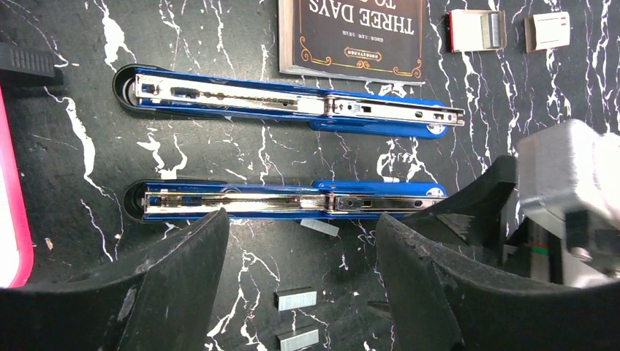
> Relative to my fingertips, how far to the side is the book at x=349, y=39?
Probably 3.9 centimeters right.
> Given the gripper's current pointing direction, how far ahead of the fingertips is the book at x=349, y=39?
About 17.0 centimeters, forward only.
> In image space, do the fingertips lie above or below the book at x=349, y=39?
The fingertips appear below the book at x=349, y=39 in the photo.
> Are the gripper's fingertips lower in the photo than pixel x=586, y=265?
No.
